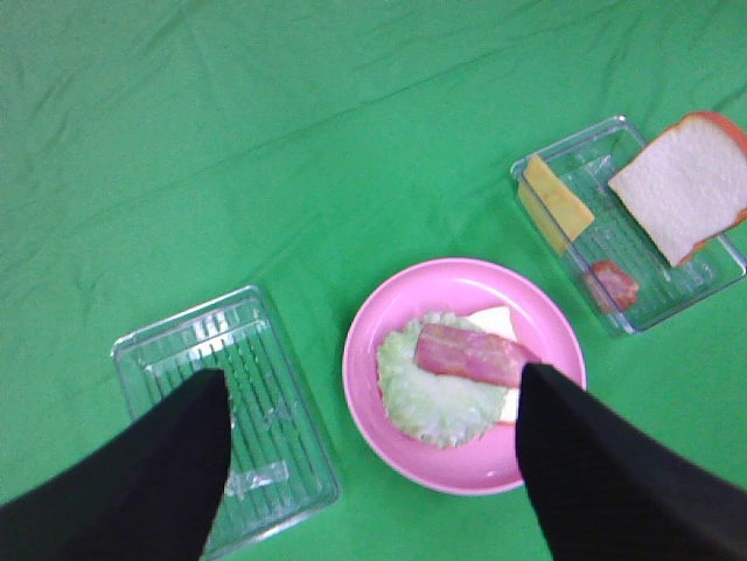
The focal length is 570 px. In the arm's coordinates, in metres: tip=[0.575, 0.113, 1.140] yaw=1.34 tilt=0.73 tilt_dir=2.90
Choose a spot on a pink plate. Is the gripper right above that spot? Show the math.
Pink plate: pixel (462, 286)
Spot straight below the gripper: (355, 460)
Gap right in the picture ~ 0.100 m
Gap up in the picture ~ 0.157 m
Picture right, in the arm's axes = (cos(yaw), sin(yaw)) = (cos(1.34), sin(1.34)) = (0.229, 0.973)
Picture up, in the arm's axes = (-sin(yaw), cos(yaw)) = (-0.973, 0.229)
Move = gap right * picture right + gap up * picture up = 0.100 * (0.229, 0.973) + 0.157 * (-0.973, 0.229) = (-0.130, 0.133) m
Goal = tip + move = (0.575, 0.113) + (-0.130, 0.133) = (0.445, 0.246) m
Length of the move = sqrt((-0.130)**2 + 0.133**2) = 0.186 m
Lined up (within 0.02 m)? 0.186 >= 0.02, so no
